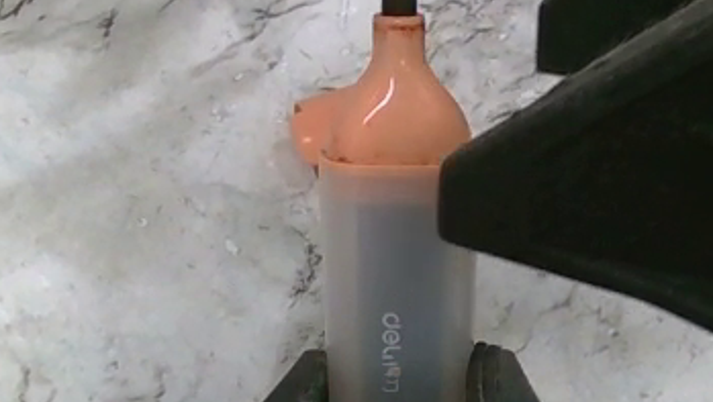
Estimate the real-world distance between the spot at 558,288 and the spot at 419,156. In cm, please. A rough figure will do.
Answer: Around 15 cm.
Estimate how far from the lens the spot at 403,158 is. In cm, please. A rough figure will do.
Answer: Around 12 cm.
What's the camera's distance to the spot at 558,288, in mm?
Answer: Around 260 mm.
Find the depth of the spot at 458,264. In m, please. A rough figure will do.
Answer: Around 0.13 m.
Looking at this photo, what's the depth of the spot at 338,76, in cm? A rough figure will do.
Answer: Around 26 cm.
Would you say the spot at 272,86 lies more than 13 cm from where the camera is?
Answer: Yes.
